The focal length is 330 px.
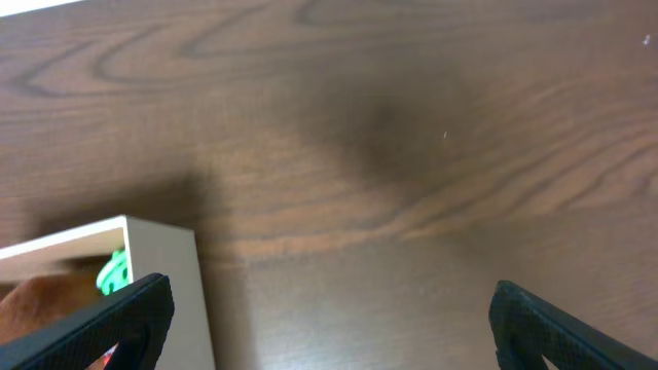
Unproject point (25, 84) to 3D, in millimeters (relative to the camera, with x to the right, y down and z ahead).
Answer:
(-342, -113, 376)

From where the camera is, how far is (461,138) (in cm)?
32.0

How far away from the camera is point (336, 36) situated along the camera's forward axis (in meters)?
0.359

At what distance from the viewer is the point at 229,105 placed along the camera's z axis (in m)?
0.349

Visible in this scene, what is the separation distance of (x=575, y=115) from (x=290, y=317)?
0.327 metres

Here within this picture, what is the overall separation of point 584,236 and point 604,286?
4.2 centimetres

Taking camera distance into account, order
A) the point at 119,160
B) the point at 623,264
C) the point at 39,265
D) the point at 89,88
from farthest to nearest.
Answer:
the point at 89,88 > the point at 119,160 > the point at 623,264 > the point at 39,265

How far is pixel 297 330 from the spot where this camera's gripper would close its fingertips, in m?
0.216

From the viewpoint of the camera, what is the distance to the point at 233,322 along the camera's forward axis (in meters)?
0.295

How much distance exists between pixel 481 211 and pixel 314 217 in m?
0.153

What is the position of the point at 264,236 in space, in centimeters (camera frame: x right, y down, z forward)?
(-5.7, 5.0, 31.2)

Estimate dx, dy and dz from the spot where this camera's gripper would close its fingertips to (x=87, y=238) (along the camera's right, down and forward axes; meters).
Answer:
(-0.165, 0.003, 0.134)

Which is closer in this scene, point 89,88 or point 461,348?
point 461,348

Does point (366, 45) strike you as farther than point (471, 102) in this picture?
Yes

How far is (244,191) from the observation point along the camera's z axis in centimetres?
32.5

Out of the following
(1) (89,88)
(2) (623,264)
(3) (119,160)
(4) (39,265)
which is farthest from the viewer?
(1) (89,88)

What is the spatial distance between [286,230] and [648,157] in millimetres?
337

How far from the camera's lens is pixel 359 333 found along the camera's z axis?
0.932ft

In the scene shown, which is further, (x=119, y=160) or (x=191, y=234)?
(x=119, y=160)

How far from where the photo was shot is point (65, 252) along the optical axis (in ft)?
0.806

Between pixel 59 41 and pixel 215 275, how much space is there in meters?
0.339

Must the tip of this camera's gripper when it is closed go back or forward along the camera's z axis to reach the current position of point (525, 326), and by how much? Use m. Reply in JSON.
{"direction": "back", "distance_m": 0.017}

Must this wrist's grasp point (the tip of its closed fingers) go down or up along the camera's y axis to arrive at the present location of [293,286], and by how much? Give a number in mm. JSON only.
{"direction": "down", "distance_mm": 57}

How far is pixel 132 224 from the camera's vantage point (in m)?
0.226

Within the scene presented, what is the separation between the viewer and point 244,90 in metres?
0.352

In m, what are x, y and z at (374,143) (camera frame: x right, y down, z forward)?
(0.048, -0.039, 0.326)

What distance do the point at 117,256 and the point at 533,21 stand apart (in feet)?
1.485
